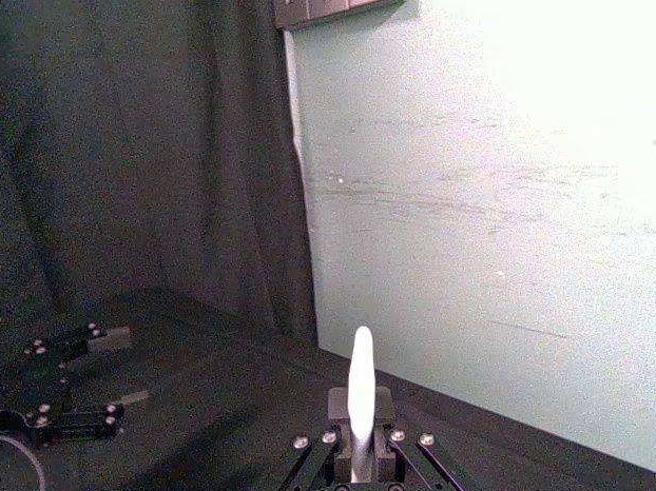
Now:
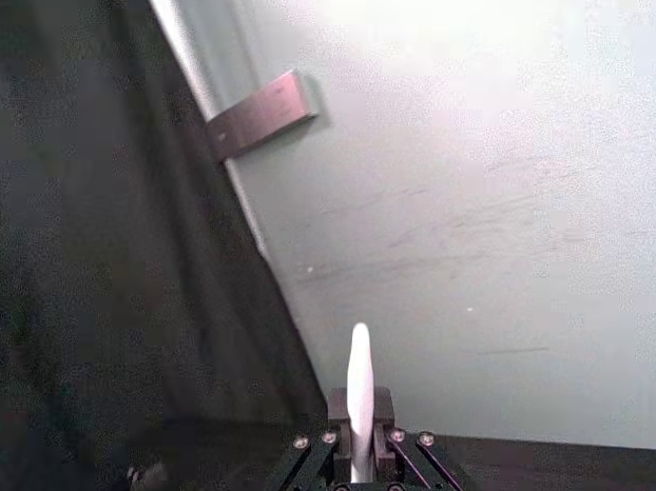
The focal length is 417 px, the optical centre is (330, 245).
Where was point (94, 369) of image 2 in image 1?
[90, 216]
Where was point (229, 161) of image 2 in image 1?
[287, 32]
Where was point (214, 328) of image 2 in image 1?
[223, 212]
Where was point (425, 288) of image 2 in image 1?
[459, 235]
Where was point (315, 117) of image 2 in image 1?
[402, 2]
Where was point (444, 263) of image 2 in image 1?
[490, 215]
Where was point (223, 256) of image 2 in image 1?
[252, 139]
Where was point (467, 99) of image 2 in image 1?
[596, 23]
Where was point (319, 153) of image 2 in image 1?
[391, 49]
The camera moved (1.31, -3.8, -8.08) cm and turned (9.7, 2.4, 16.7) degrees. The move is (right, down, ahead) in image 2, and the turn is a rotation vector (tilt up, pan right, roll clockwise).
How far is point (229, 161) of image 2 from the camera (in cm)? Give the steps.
Match in image 1: (287, 32)
Lens distortion: small
With the camera's turn undone = (287, 32) rotated by (-9.7, -2.4, -16.7) degrees = (226, 135)
Parallax in y = 135 − 161 = -26 px
Pixels from centre = 135 − 245 = -110 px
Depth = (focal length × move down − pixels from centre × move ahead) ÷ parallax = (417 × (-3.8) − (-110) × (-8.08)) ÷ (-26) = (-1584.6 − 888.8) ÷ (-26) = -2473.4 ÷ (-26) = 95.1 cm
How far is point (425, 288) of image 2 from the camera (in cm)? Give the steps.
Match in image 1: (459, 235)
Lens distortion: small
With the camera's turn undone = (459, 235) rotated by (-9.7, -2.4, -16.7) degrees = (443, 271)
Parallax in x = 443 − 425 = 18 px
Pixels from centre = 443 − 330 = 113 px
Depth = (focal length × move right − pixels from centre × move ahead) ÷ parallax = (417 × 1.31 − 113 × (-8.08)) ÷ 18 = (546.27 − (-913.04)) ÷ 18 = 1459.31 ÷ 18 = 81.1 cm
